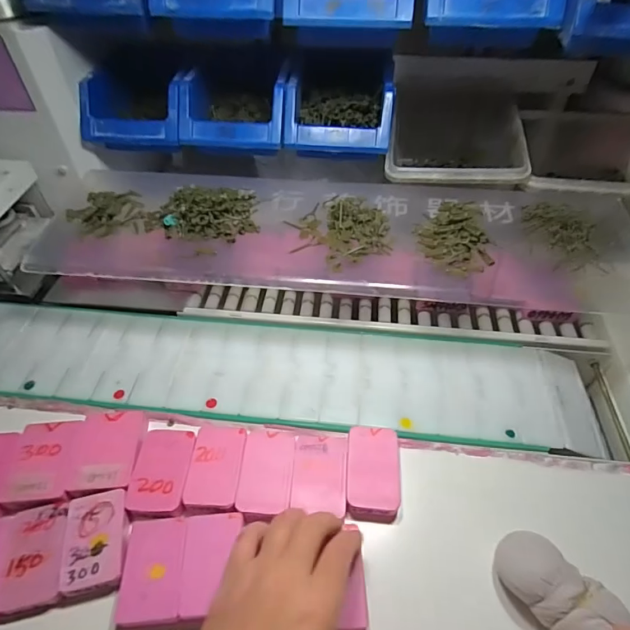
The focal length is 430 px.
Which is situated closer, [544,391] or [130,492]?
[130,492]

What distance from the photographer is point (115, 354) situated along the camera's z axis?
46.4 centimetres

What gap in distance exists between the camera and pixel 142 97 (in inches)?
23.79

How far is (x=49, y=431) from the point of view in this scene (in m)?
0.40

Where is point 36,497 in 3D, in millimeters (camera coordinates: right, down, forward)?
(-231, 152, 358)

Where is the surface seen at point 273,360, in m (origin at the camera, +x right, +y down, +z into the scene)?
(-0.044, 0.048, 0.456)

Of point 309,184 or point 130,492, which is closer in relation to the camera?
point 130,492

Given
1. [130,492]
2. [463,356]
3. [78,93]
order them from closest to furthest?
[130,492], [463,356], [78,93]

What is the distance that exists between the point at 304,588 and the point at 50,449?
10.49 inches

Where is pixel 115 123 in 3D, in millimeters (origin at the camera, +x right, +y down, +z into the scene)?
(-240, -231, 519)

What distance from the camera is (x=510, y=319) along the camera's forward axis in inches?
20.08

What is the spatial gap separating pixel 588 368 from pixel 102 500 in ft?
1.67

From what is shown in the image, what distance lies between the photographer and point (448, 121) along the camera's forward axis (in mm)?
658

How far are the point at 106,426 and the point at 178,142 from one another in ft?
1.10

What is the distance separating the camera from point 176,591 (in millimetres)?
315

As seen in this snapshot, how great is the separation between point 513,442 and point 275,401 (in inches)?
8.95

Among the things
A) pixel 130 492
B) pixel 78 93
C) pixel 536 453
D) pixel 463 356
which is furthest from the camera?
pixel 78 93

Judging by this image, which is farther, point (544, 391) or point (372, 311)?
point (372, 311)

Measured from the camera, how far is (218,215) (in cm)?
44.9

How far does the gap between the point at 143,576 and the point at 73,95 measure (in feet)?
1.70

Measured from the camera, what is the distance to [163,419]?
0.42 metres

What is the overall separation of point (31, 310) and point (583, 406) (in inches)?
24.40

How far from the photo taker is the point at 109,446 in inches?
15.08
